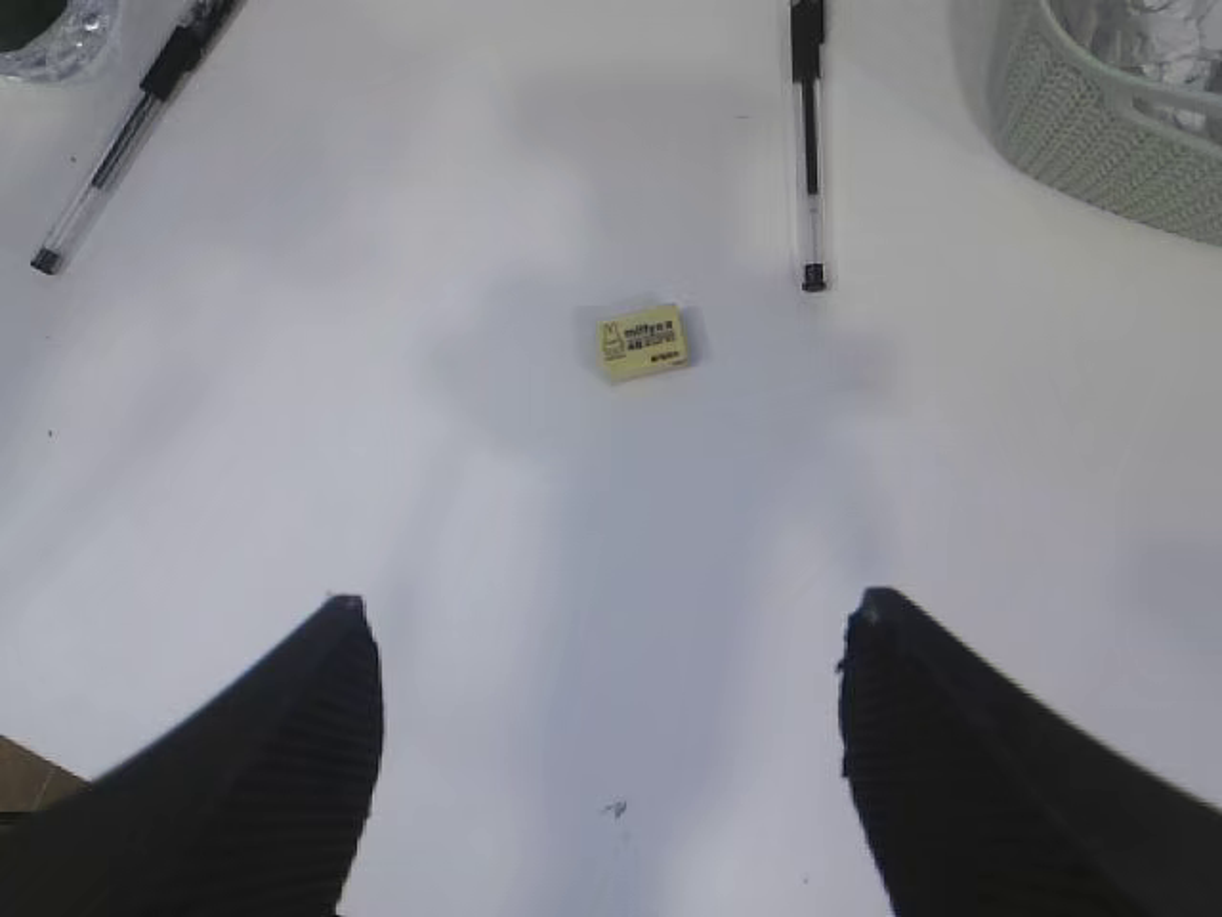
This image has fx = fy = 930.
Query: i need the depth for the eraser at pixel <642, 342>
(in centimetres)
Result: Roughly 33.8 centimetres.
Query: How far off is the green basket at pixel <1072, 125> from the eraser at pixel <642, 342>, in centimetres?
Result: Roughly 15.2 centimetres.
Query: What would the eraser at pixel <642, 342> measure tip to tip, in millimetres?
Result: Roughly 32 millimetres.
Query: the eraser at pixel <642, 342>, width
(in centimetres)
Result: Roughly 2.2 centimetres.
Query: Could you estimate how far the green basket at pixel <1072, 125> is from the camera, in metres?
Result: Roughly 0.290 metres.
